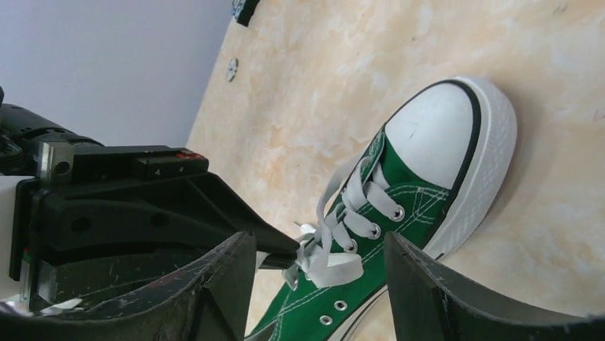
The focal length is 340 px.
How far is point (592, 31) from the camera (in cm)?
17.0
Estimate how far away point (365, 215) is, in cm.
19.8
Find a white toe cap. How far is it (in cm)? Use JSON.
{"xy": [429, 128], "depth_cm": 18.5}
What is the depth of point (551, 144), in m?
0.18
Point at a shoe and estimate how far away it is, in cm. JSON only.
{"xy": [424, 179], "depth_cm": 18.3}
